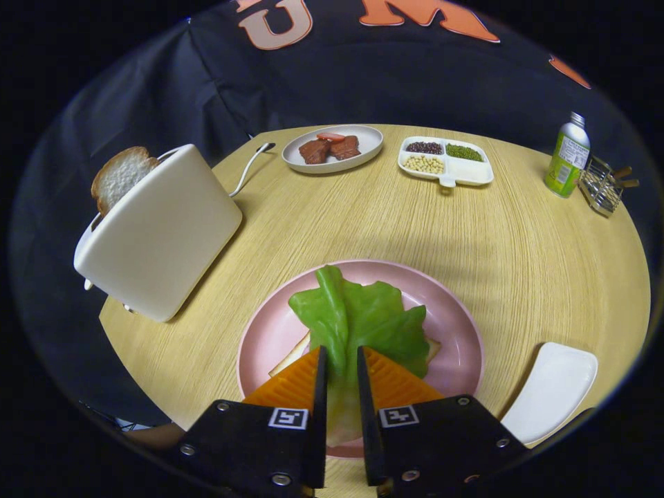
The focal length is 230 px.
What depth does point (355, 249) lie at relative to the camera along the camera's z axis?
26.1 centimetres

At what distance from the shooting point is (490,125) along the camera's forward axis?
16.13 inches

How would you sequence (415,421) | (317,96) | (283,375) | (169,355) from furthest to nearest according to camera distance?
(317,96), (169,355), (283,375), (415,421)

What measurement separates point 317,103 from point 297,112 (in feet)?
0.383

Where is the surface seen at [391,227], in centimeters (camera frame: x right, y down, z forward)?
(7.3, -3.1, 27.0)

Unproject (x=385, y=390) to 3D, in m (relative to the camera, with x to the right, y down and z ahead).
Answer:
(0.024, 0.074, 0.083)

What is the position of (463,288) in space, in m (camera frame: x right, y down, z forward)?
(0.130, 0.044, 0.197)

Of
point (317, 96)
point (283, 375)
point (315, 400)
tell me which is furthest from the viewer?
point (317, 96)

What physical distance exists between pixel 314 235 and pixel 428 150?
27.8 centimetres

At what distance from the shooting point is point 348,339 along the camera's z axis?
135 millimetres

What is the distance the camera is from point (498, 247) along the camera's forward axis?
21.4 centimetres

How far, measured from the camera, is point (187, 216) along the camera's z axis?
227 millimetres

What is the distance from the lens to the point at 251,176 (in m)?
0.452

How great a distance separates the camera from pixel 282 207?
1.131ft

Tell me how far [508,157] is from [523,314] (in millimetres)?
381

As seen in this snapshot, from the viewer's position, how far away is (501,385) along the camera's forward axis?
4.76 inches

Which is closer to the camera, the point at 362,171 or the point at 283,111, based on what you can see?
the point at 362,171

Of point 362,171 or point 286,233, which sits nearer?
point 286,233

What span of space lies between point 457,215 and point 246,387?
0.317m

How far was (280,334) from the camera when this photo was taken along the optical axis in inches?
7.75

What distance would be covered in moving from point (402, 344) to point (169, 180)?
0.281m

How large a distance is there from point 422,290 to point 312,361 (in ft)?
0.380

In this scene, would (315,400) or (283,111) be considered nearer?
(315,400)
